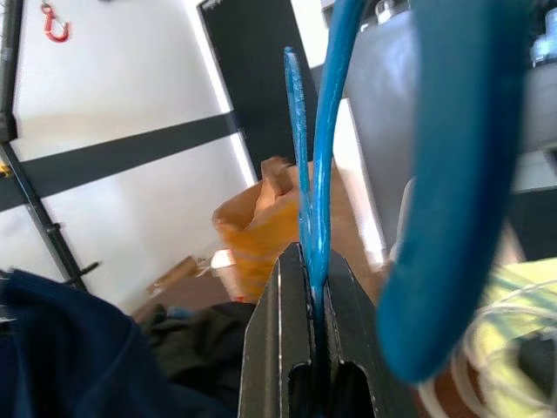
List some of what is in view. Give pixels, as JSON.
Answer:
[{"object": "blue hanger wire", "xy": [318, 173]}]

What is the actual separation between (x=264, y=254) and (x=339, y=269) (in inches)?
13.19

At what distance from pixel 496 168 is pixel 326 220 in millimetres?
37

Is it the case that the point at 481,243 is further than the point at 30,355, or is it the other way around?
the point at 30,355

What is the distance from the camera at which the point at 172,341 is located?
39.5cm

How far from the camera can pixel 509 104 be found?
6.1 cm

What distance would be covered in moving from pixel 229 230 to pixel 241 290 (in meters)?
0.107

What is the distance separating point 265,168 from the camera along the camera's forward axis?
1.815 ft

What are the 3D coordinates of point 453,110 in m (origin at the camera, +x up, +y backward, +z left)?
(0.018, -0.065, -0.033)

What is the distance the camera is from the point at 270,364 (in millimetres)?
64

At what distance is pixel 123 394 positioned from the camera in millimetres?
181

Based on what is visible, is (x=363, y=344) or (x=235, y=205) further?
(x=235, y=205)

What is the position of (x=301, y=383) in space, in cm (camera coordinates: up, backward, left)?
(-3.3, -6.5, -0.4)

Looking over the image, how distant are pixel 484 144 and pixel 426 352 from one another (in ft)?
0.127

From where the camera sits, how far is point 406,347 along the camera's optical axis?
6.5 centimetres

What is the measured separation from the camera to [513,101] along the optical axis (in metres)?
0.061

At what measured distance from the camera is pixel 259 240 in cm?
41.2

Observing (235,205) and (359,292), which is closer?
(359,292)
